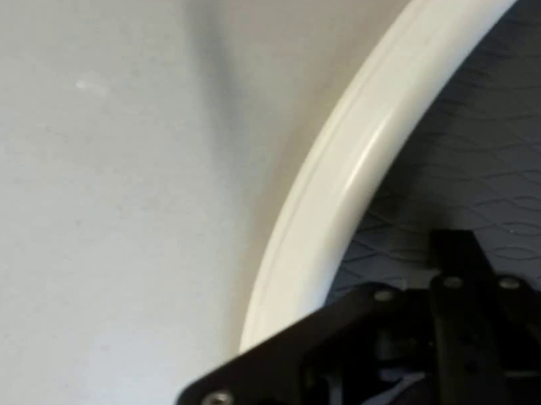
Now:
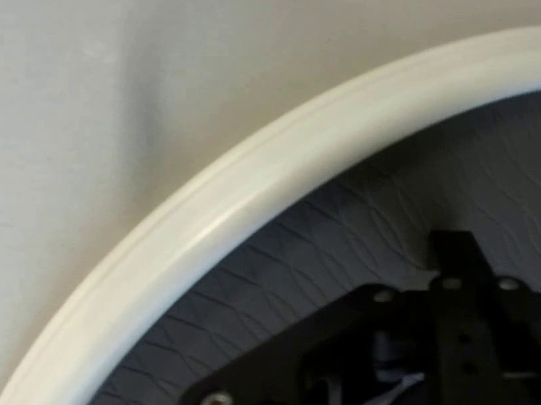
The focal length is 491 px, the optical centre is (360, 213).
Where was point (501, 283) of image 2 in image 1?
on the gripper
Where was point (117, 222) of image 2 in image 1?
[316, 115]
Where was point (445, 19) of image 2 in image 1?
out of view
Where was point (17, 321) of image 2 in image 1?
[253, 223]
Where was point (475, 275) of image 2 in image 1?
on the gripper
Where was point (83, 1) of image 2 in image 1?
out of view
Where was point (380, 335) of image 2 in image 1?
on the gripper
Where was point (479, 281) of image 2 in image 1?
on the gripper
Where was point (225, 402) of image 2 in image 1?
on the gripper
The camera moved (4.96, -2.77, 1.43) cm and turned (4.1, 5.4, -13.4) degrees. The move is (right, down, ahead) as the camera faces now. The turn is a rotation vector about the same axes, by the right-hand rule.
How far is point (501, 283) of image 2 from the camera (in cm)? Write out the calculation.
In image 1: it moves with the camera, so can't triangulate
Estimated depth ≈ 12.8 cm
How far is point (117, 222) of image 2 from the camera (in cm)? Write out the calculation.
In image 1: (316, 115)
Lens distortion: small
Corrected for the turn = (316, 115) rotated by (-4.1, -5.4, 13.4) degrees = (290, 137)
Shift in x = 290 - 117 = 173 px
Pixels from centre = 290 - 360 = -70 px
Depth = (focal length * move right - pixels from centre * move ahead) / shift = (491 * 4.96 - (-70) * 1.43) / 173 = (2435.36 - (-100.1)) / 173 = 2535.46 / 173 = 14.7 cm
